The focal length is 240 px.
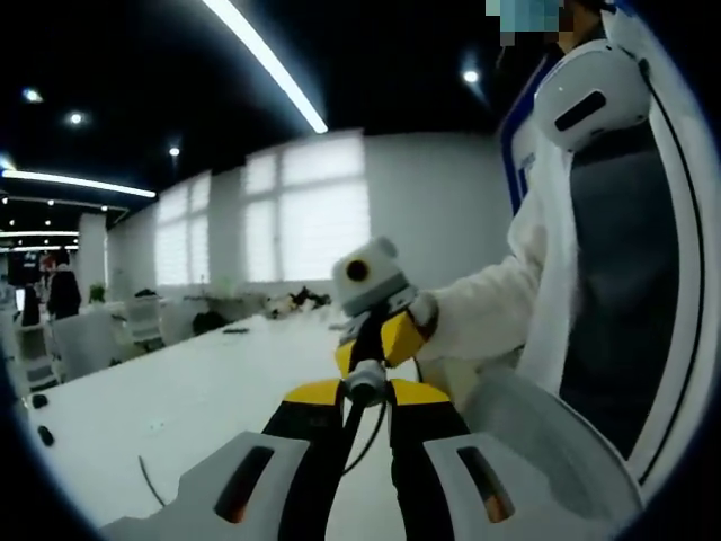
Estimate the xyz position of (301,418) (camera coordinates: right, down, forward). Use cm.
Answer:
(-2.2, 5.0, 6.9)

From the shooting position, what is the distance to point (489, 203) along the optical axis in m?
2.353

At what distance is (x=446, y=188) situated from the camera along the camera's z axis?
2.412 meters

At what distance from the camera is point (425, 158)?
2.424m

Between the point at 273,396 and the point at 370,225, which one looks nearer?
the point at 273,396

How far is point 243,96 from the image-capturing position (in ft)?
6.001

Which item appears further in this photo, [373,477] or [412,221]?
[412,221]

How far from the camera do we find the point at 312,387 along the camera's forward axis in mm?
93

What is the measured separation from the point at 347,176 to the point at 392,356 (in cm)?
268.3

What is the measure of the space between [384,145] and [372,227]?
987 millimetres

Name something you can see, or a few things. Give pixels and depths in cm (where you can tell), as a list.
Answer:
- gland (363, 384): 10.8 cm
- cable (352, 433)

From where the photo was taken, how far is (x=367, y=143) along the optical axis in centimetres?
250.3

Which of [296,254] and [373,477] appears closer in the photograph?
[373,477]

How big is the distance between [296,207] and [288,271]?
0.746 m

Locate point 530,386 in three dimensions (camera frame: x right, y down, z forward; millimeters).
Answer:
(189, 129, 200)

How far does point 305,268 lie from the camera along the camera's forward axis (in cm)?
266.9

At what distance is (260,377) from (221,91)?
2.732 meters

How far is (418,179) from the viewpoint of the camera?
8.036 feet
